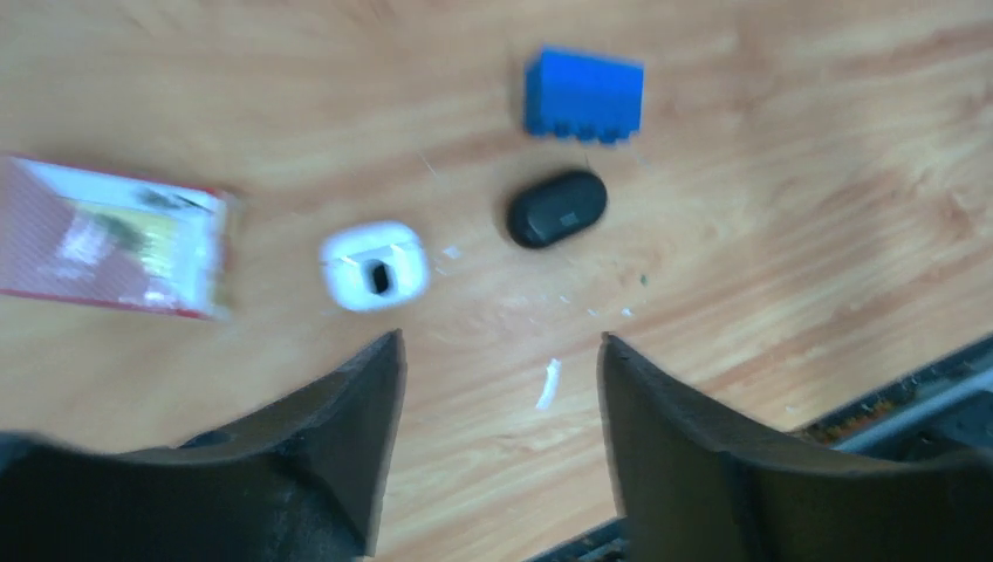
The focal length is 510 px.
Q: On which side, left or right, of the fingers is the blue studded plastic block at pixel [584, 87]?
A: right
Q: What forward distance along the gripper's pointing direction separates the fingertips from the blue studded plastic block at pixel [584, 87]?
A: 0.188 m
